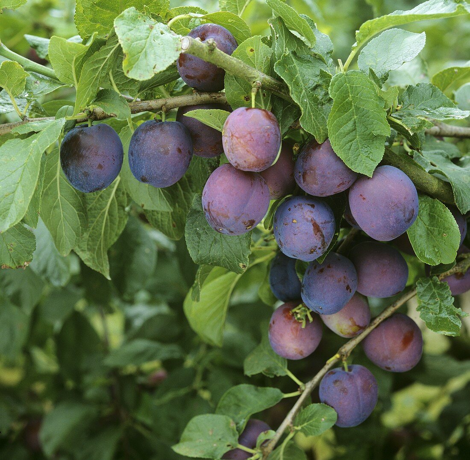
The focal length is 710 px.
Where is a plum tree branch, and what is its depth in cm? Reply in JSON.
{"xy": [233, 65], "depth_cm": 41.1}
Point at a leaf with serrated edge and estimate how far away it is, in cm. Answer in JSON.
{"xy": [357, 122], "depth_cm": 42.5}
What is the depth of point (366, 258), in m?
0.498
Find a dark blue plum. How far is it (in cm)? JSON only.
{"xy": [384, 203], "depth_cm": 42.1}
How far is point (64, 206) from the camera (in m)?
0.487
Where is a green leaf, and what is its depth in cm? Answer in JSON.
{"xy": [61, 206], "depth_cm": 48.7}
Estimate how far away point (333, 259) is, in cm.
48.6
